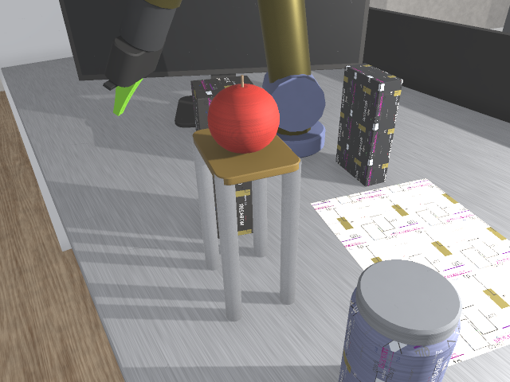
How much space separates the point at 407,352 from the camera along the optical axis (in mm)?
277

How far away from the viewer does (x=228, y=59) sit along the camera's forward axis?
890mm

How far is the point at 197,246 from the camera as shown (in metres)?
0.560

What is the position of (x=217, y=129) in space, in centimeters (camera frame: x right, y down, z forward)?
(-3.2, -5.3, 36.2)

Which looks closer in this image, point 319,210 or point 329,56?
point 319,210

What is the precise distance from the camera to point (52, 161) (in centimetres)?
76.7

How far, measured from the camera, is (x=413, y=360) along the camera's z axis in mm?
278

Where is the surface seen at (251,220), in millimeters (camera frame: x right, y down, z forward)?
(-5, 39, 567)

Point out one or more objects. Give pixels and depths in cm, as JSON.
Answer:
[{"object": "jar", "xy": [400, 325], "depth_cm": 27.3}]

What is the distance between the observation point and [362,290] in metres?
0.298

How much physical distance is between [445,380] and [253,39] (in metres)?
0.712

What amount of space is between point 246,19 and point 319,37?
157 mm

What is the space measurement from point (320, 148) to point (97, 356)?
97.2cm

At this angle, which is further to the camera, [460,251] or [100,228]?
[100,228]

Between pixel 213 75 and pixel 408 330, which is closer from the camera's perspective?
pixel 408 330

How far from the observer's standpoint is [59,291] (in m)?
1.498

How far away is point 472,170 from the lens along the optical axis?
71.1 cm

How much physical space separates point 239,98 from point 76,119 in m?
0.698
